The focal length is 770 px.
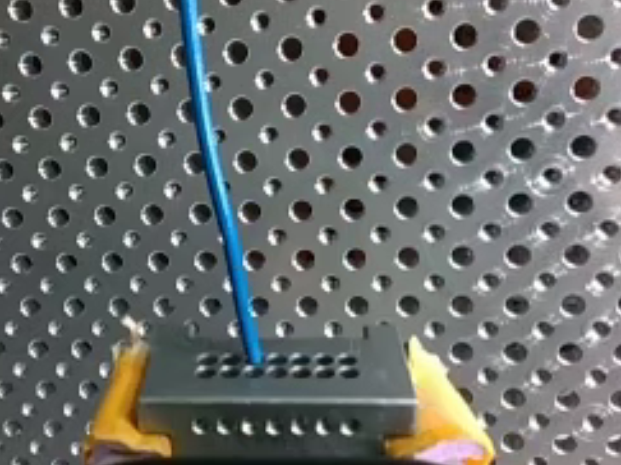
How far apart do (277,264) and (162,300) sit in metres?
0.053

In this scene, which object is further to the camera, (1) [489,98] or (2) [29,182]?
(2) [29,182]

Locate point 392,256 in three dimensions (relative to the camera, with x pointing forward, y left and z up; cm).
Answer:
(30.0, -3.2, -0.9)

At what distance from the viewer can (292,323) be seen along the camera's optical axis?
313 mm

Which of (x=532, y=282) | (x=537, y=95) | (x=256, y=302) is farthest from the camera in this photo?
(x=256, y=302)

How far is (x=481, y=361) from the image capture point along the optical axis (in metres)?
0.309

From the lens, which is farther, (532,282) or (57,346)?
(57,346)

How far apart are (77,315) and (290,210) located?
0.105m

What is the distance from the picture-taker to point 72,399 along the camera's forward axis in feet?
1.106

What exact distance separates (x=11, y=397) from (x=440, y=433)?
28.0 cm

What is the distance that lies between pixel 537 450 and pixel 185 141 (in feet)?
0.622

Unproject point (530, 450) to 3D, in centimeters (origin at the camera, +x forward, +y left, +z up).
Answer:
(31.9, -9.0, -9.0)

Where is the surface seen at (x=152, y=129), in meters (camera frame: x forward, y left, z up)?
(0.295, 0.061, 0.040)

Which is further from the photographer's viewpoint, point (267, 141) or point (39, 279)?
point (39, 279)

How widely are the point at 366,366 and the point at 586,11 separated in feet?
0.645

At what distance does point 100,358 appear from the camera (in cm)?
32.9

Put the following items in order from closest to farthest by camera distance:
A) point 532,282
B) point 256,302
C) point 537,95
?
point 537,95 < point 532,282 < point 256,302

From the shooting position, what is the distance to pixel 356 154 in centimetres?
29.3

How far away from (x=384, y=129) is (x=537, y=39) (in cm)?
5.9

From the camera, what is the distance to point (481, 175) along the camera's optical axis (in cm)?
28.6

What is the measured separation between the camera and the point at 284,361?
11.5 cm

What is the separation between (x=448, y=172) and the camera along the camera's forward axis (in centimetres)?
28.8

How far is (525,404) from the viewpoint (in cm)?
31.3
